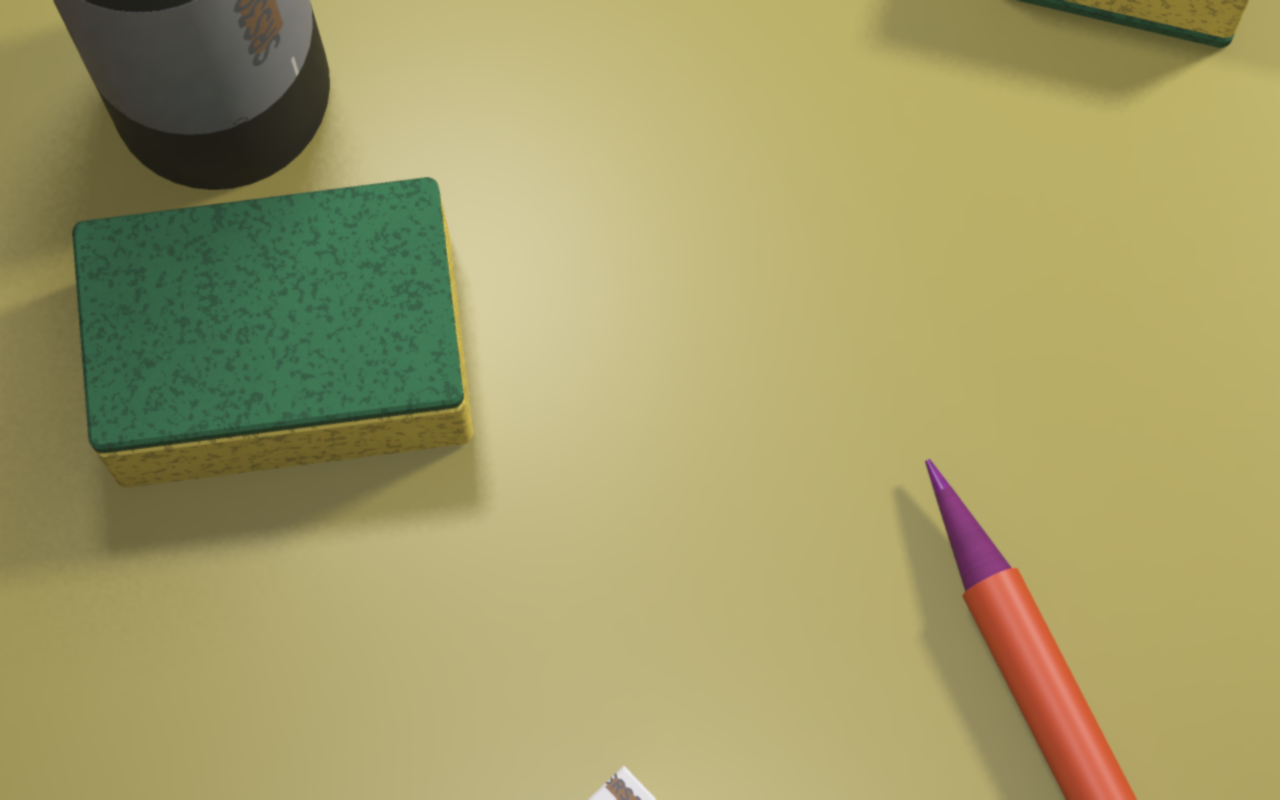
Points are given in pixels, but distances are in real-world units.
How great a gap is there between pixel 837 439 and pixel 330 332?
13.5 cm

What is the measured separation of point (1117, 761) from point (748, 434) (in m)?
0.126

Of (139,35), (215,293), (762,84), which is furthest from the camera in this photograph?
(762,84)

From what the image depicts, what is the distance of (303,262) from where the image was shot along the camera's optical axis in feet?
2.465

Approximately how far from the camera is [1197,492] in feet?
2.530

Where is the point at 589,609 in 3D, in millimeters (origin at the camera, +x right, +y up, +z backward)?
(-13, -54, -765)

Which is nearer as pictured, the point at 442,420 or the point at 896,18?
the point at 442,420

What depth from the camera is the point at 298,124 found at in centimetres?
78.7

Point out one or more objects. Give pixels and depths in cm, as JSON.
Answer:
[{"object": "sponge", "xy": [271, 332], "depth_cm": 74.6}]

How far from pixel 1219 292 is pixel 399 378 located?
218mm

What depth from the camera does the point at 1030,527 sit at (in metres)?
0.769

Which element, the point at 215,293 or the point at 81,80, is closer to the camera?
the point at 215,293

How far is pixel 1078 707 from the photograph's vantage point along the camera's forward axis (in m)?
0.740

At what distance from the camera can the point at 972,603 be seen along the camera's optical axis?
0.752 metres

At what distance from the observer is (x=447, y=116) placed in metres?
0.805

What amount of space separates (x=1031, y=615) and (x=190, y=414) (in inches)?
8.49

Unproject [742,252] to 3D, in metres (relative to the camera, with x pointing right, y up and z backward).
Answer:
(0.027, 0.039, -0.792)

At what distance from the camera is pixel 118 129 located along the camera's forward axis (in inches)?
31.15
